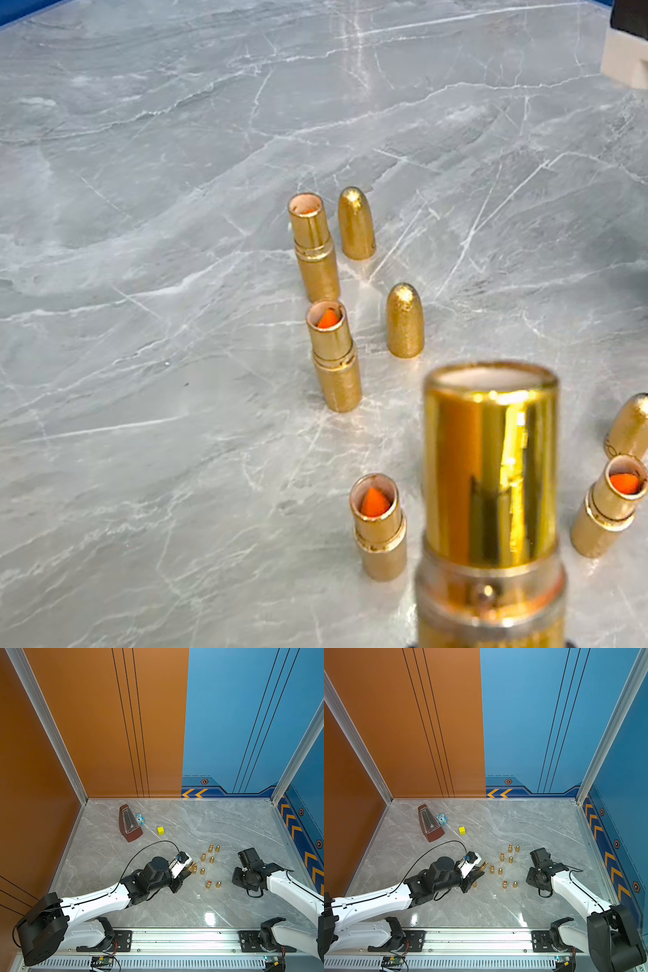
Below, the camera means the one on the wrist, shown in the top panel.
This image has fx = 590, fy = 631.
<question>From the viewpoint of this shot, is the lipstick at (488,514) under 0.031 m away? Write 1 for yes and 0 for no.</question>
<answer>0</answer>
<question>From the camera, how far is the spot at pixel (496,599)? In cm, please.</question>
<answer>Looks like 6 cm.</answer>
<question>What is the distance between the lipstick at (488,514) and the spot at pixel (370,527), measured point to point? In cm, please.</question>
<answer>Approximately 15 cm.</answer>
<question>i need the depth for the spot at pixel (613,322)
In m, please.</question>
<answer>Roughly 0.29 m.</answer>
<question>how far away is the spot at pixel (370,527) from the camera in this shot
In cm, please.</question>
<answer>It's roughly 20 cm from the lens.</answer>
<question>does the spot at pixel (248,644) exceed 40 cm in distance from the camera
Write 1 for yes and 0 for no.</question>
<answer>0</answer>
